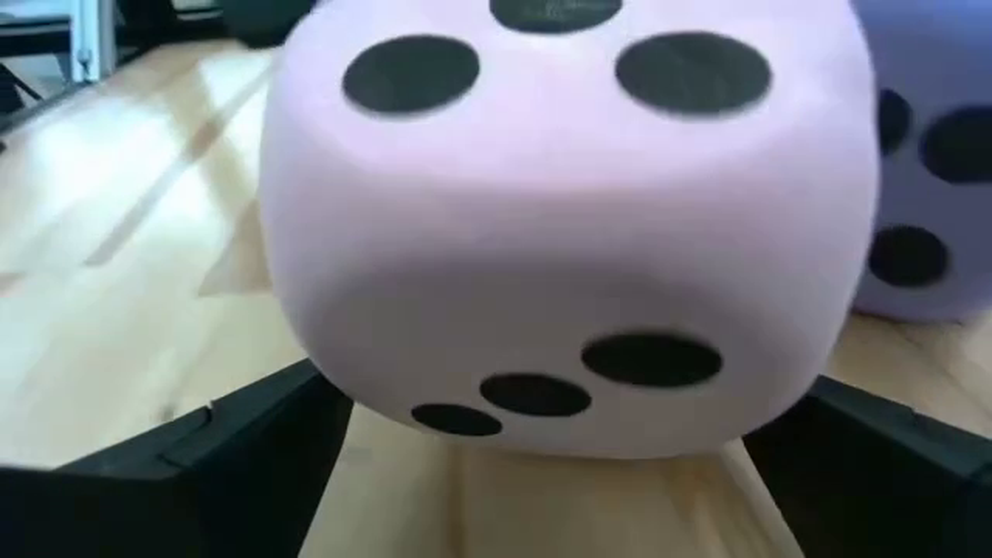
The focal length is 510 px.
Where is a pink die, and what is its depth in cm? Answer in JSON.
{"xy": [569, 177], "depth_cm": 5.0}
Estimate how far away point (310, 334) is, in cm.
6.8
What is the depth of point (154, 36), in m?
0.479
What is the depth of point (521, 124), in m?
0.052
